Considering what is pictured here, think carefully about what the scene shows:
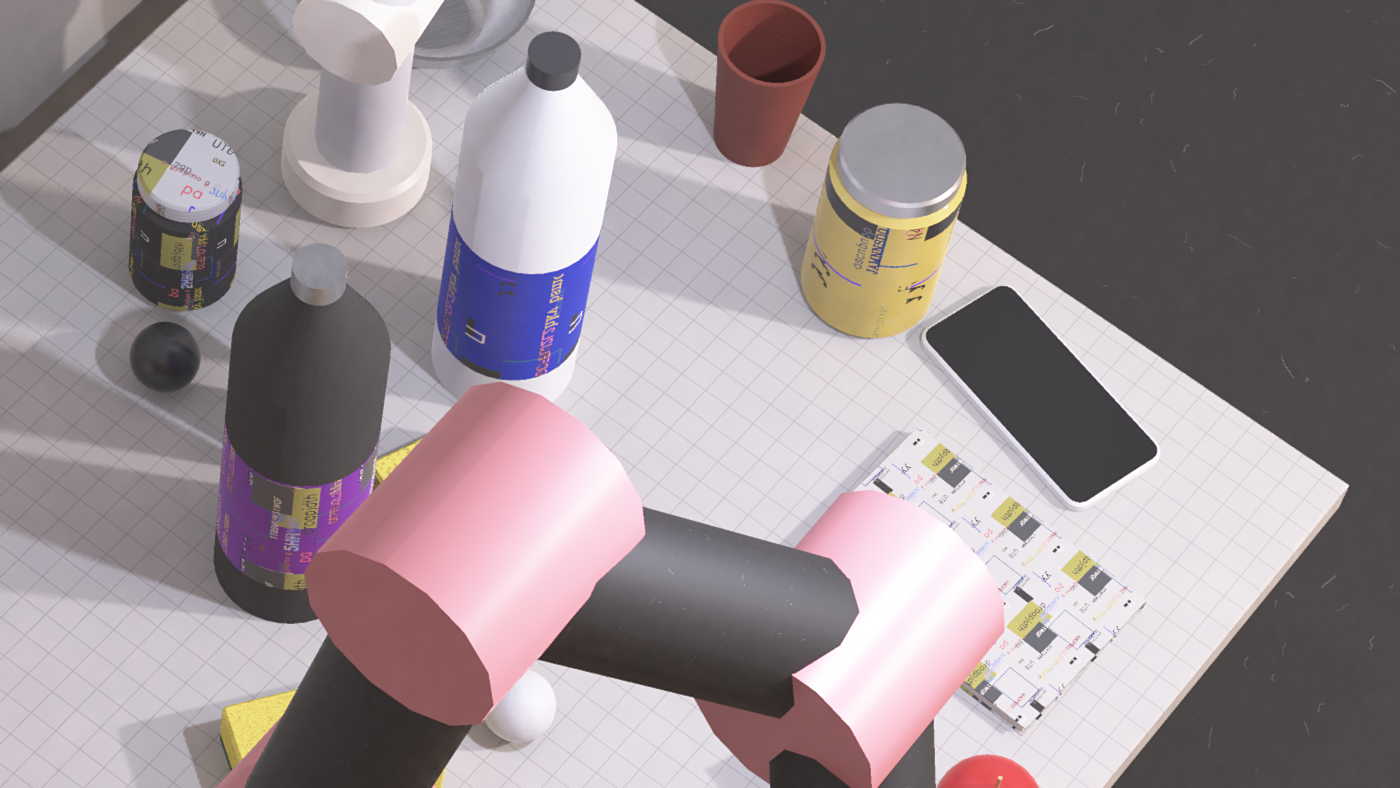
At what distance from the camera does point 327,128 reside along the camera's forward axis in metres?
2.95

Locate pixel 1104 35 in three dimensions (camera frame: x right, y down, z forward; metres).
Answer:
(0.340, -0.302, 4.068)

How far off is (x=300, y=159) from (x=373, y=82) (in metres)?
0.13

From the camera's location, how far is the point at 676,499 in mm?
2918

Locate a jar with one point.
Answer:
(185, 220)

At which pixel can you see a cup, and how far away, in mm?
[763,78], 3056 mm

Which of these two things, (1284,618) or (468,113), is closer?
(468,113)

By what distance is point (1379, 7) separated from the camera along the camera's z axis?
4.12 m

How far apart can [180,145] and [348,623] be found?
0.70 meters

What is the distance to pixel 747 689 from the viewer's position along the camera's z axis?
2.33 metres

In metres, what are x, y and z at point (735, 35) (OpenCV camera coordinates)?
(0.022, -0.223, 3.014)

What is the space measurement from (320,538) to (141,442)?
7.23 inches

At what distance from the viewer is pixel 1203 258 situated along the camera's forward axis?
155.77 inches

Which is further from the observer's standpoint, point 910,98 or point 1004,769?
point 910,98

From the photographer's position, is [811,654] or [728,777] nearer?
[811,654]

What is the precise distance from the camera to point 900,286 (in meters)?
2.95

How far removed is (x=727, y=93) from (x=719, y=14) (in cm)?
103.8

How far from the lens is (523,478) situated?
220.9cm

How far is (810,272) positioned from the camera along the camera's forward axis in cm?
298.2
